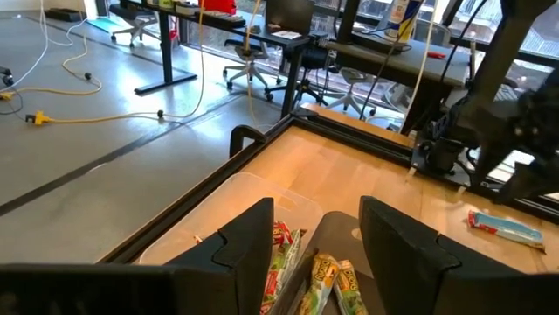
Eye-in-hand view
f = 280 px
Any idea how far pixel column 47, row 137 is from pixel column 121, row 199 in m?
A string stretched from pixel column 47, row 137 to pixel column 121, row 199 would measure 0.85 m.
Depth-wise, pixel column 279, row 197 or pixel column 300, row 92: which comes first?
For pixel column 279, row 197 versus pixel column 300, row 92, closer to the camera is pixel column 279, row 197.
For the log: distance between pixel column 534, row 38 and pixel column 279, row 197 in m?
In the real scene, pixel column 534, row 38 and pixel column 279, row 197 are separated by 3.44 m, point to point.
How much distance separates the camera from pixel column 47, row 137 in m?
The depth of pixel column 47, row 137 is 1.88 m.
Find which of pixel column 121, row 199 and pixel column 37, row 36 lies farther from the camera.
Between pixel column 121, row 199 and pixel column 37, row 36, the greater distance from the camera belongs to pixel column 37, row 36.
